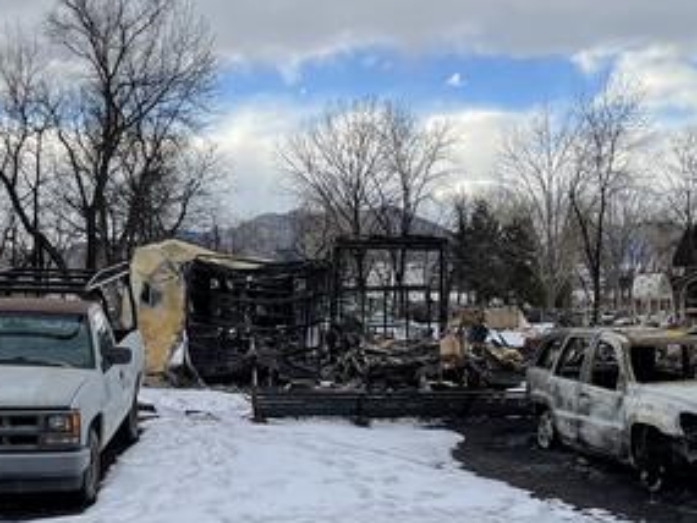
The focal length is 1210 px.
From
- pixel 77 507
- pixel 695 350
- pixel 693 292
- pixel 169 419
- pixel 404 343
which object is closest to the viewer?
pixel 77 507

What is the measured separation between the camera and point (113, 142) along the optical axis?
4446cm

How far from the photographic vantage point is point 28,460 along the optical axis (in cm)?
979

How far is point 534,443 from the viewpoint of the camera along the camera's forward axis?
1533 cm

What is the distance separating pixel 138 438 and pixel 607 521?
237 inches

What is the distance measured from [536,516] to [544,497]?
942 millimetres

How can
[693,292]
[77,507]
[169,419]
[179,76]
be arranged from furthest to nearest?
[693,292] > [179,76] > [169,419] > [77,507]

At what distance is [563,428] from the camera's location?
561 inches

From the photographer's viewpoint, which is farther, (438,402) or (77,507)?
(438,402)

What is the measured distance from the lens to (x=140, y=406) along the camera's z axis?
16714mm

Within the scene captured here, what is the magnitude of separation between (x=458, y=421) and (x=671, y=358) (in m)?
4.31

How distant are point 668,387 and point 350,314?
1536 cm

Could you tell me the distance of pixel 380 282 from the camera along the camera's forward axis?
92.8 ft

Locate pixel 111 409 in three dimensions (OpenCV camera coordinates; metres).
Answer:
(-2.41, 1.51, 12.06)

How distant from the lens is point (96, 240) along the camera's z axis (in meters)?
43.9

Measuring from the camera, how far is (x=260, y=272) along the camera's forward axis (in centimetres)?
2446

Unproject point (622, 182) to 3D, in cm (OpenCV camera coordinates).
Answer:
(1254, -356, 5783)

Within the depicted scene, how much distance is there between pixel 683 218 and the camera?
71.7m

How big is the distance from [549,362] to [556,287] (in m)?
55.6

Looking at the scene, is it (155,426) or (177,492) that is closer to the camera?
(177,492)

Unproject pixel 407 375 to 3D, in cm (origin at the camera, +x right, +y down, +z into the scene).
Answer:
(93, 184, 1953)

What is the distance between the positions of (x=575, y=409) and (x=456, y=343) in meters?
6.50

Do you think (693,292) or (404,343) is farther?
(693,292)
